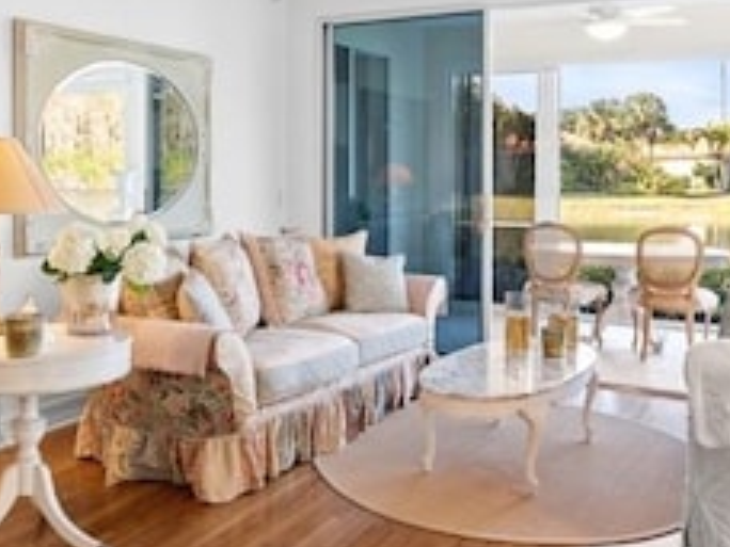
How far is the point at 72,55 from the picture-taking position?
427 cm

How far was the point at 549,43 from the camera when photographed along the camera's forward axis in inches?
321

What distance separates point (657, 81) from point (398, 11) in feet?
12.3

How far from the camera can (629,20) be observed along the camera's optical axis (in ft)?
24.9

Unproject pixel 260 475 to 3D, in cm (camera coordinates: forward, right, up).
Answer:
(366, -44, -82)

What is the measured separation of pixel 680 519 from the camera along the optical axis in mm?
3347

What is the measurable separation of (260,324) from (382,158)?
1.99 m

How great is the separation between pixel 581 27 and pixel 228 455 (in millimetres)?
6045

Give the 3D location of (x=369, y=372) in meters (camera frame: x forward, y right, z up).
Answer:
(4.42, 0.02, -0.48)

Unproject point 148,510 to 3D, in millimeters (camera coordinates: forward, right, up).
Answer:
(3415, -843, -899)

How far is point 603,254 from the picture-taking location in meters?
8.20

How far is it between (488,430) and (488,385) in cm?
89

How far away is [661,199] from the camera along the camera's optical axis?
8426 mm

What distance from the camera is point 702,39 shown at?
759 cm

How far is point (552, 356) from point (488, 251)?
6.10ft

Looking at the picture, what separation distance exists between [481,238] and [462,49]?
1.30m

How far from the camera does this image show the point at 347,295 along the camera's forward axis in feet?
16.2

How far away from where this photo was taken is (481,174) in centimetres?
567
